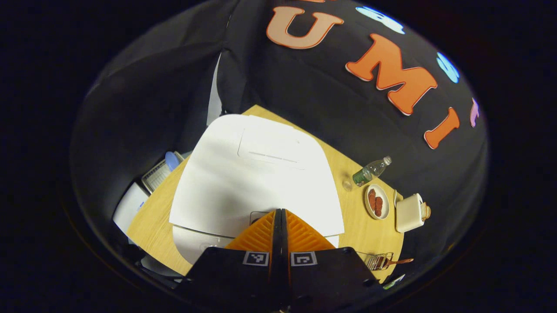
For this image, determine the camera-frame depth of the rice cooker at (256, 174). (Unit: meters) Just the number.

0.203

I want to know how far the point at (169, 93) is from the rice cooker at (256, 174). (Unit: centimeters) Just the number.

66.7

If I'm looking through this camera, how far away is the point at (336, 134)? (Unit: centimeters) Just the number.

61.7

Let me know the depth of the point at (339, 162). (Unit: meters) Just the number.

0.604

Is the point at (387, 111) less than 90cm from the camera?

yes

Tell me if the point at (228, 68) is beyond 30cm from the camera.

yes

